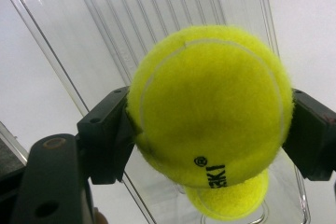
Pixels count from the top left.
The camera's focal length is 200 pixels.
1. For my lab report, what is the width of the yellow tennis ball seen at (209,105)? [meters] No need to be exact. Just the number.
0.07
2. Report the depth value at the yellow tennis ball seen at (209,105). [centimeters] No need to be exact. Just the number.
8
